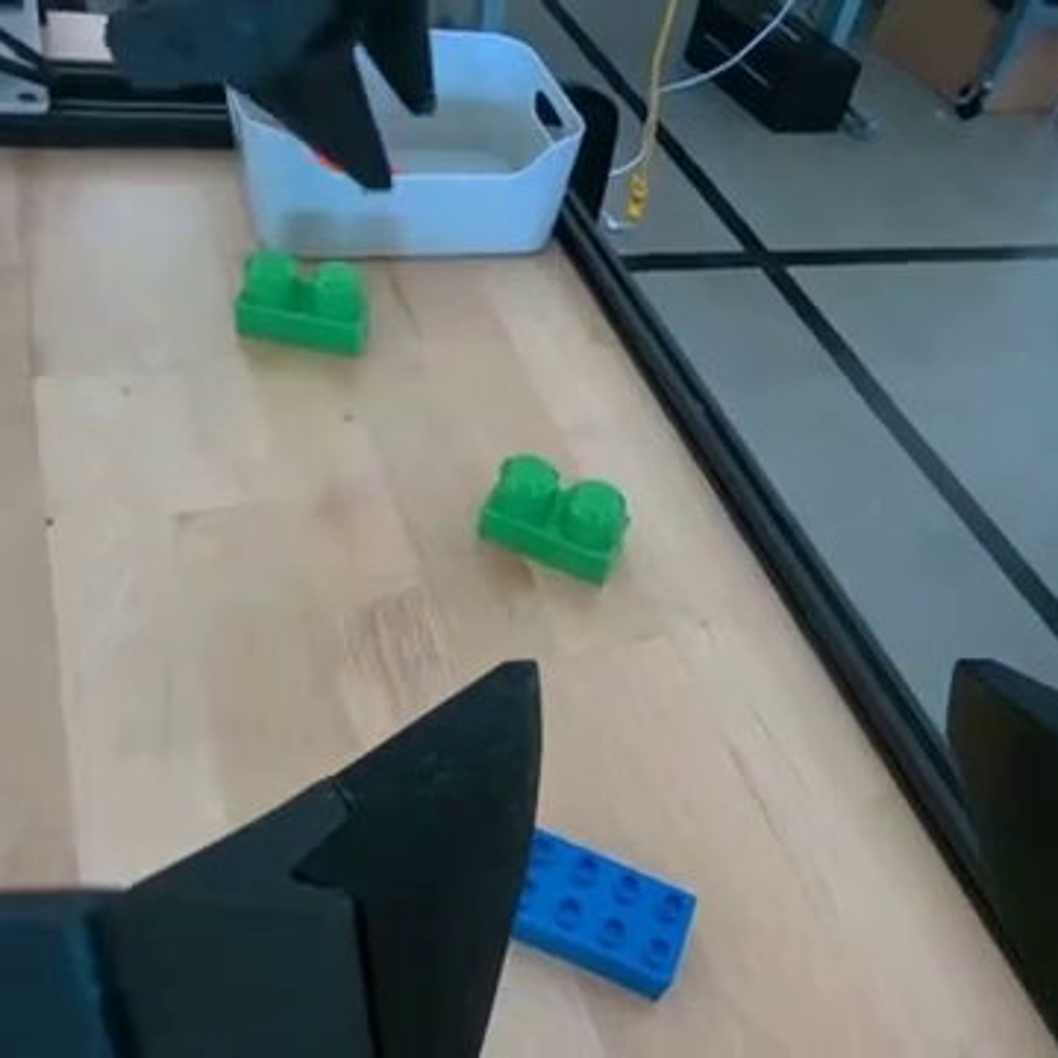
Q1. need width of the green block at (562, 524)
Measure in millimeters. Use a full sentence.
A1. In reality, the green block at (562, 524) is 36 millimeters wide.

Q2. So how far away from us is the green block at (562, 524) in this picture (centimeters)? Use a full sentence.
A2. The camera sees the green block at (562, 524) at a depth of 42.3 centimeters.

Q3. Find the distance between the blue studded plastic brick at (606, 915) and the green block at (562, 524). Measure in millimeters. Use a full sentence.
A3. The 3D distance between the blue studded plastic brick at (606, 915) and the green block at (562, 524) comes to 171 millimeters.

